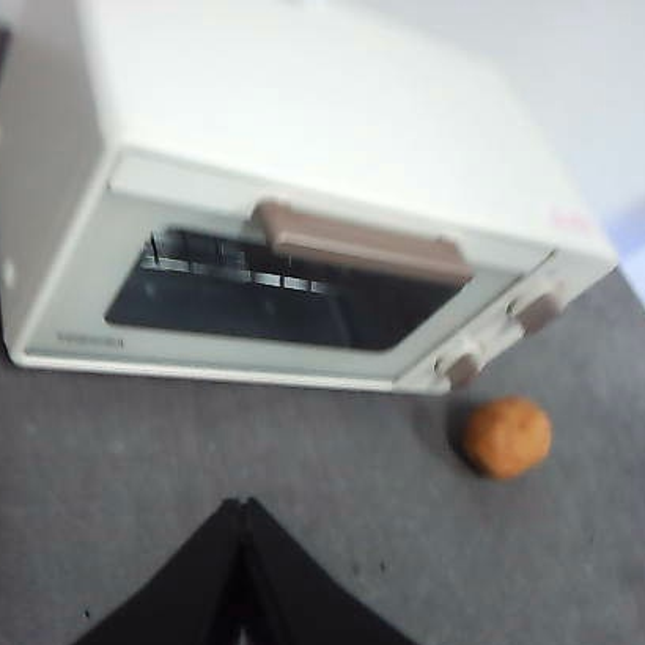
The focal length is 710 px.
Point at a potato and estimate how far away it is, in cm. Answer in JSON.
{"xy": [505, 438], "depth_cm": 57.1}
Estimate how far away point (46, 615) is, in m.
0.38
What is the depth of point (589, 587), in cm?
59.9
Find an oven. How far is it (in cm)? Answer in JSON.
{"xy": [291, 219], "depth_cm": 34.6}
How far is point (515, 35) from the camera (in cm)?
80.6
